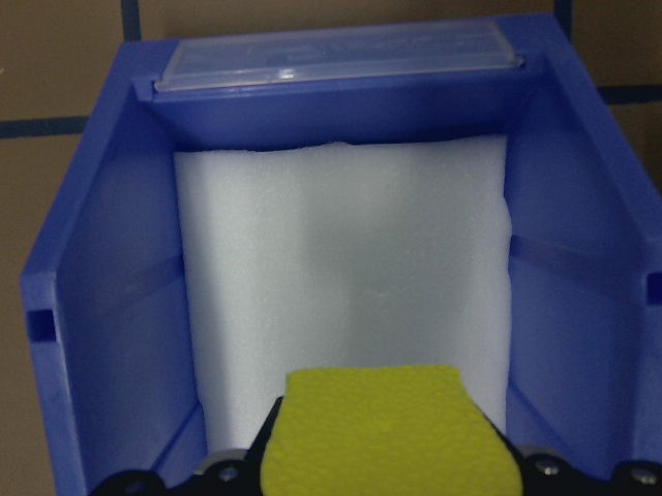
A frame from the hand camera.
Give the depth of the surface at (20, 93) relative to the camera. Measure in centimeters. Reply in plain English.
The camera sees the surface at (20, 93) at a depth of 27 cm.

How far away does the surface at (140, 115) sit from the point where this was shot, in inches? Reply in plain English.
The depth of the surface at (140, 115) is 8 in.

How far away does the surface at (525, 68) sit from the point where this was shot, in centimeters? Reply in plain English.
Seen from the camera, the surface at (525, 68) lies at a depth of 20 cm.

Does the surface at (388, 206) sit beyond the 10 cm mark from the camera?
Yes

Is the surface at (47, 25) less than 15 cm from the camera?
No

